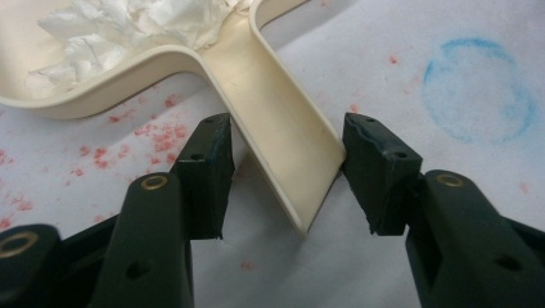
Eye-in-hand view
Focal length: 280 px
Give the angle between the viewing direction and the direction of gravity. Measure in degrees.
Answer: 14
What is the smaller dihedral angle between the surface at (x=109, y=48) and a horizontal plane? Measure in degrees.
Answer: 7
